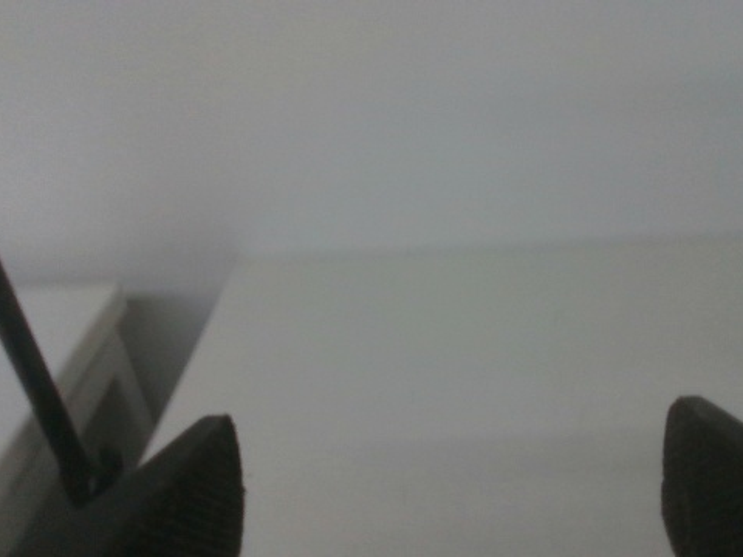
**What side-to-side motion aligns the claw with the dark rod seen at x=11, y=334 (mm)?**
277 mm left

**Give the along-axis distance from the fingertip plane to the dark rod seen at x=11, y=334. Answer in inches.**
12.3 in

